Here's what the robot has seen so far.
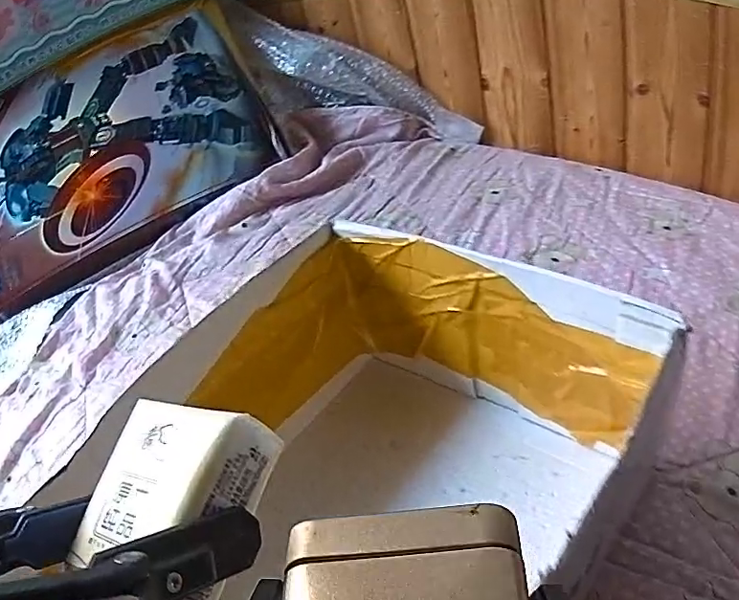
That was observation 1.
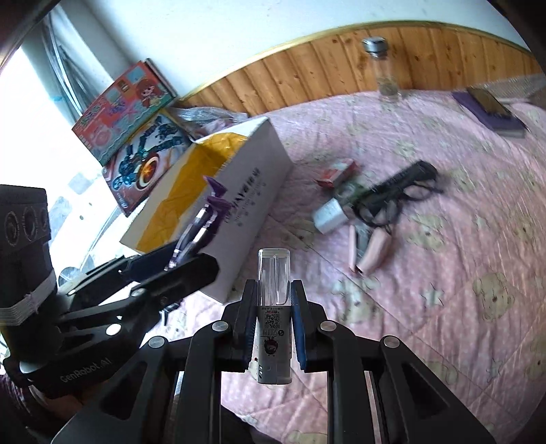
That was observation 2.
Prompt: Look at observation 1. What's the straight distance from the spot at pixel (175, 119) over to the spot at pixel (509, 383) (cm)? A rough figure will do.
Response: 56

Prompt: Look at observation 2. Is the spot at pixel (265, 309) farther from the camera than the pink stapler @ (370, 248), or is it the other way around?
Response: pink stapler @ (370, 248)

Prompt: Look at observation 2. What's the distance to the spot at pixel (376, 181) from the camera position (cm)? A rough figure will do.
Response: 29

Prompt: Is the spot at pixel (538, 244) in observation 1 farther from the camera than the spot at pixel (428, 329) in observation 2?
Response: yep

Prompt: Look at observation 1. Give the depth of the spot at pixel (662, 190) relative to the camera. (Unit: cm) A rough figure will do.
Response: 56

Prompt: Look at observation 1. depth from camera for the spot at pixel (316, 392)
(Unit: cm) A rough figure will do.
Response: 40

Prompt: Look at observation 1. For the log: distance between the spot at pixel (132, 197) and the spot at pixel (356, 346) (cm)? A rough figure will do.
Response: 41

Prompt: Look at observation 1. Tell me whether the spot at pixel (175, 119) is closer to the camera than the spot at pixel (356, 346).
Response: nope

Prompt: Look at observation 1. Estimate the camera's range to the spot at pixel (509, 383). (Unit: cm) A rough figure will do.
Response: 36

